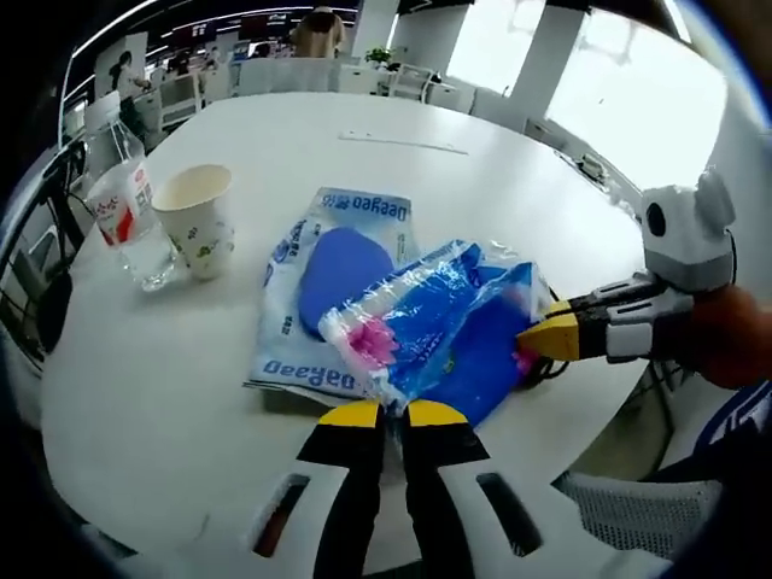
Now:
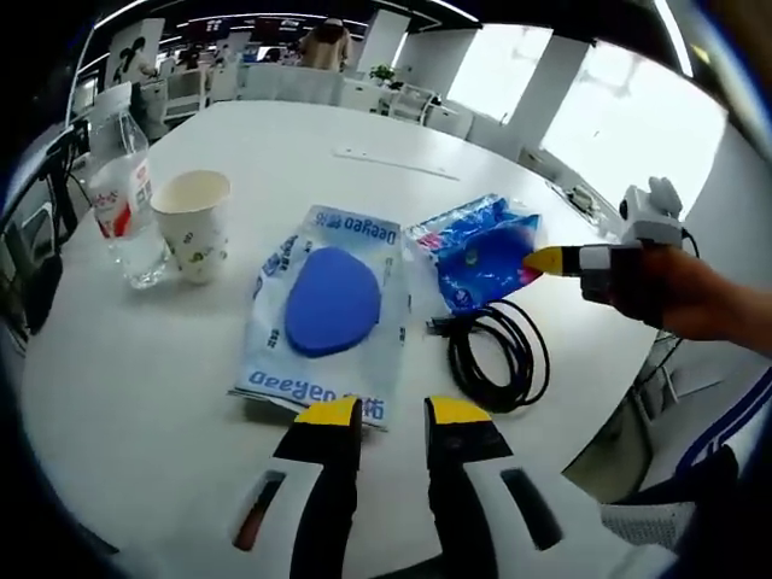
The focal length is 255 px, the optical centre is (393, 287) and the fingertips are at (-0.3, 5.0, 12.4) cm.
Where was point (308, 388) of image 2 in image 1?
[325, 374]
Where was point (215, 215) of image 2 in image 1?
[218, 207]
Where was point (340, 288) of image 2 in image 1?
[353, 269]
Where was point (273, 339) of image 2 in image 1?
[287, 326]
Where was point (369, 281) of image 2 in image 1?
[382, 259]
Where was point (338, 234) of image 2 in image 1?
[347, 214]
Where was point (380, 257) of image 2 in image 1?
[392, 234]
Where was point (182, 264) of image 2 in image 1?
[190, 261]
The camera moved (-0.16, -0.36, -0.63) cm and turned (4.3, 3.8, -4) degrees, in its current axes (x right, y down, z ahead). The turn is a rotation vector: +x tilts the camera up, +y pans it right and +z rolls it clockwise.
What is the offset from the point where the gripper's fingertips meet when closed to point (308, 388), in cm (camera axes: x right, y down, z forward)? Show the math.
Same point in image 1: (325, 374)
Lens distortion: too large to triangulate
Depth: about 14.2 cm
Right of the camera: about -5.2 cm
Down from the camera: about 6.2 cm
From the fingertips = (right, down, depth) - fingertips = (-5.2, 6.2, 14.2) - (-0.3, 5.0, 12.4) = (-4.9, 1.2, 1.8) cm
If I closed now, would that point be between the fingertips? no
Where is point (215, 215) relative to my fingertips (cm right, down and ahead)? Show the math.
Same point in image 1: (218, 207)
Lens distortion: too large to triangulate
Depth: about 14.2 cm
Right of the camera: about -12.5 cm
Down from the camera: about -5.1 cm
From the fingertips = (right, down, depth) - fingertips = (-12.5, -5.1, 14.2) - (-0.3, 5.0, 12.4) = (-12.2, -10.1, 1.8) cm
If I closed now, would that point be between the fingertips? no
